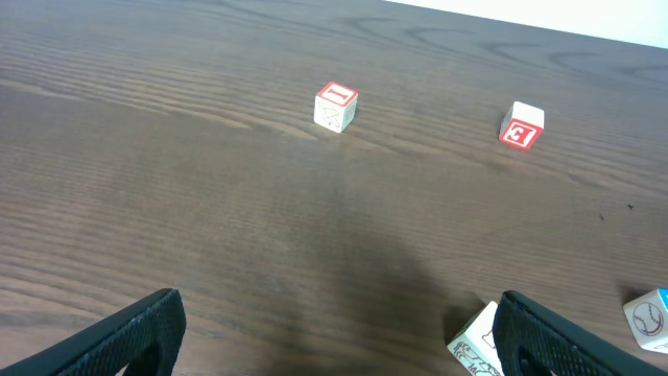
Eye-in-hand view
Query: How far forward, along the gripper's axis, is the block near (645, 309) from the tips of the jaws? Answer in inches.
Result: 3.6 in
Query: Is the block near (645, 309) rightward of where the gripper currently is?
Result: yes
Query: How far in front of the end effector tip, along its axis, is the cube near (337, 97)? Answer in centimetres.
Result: 23.8 cm
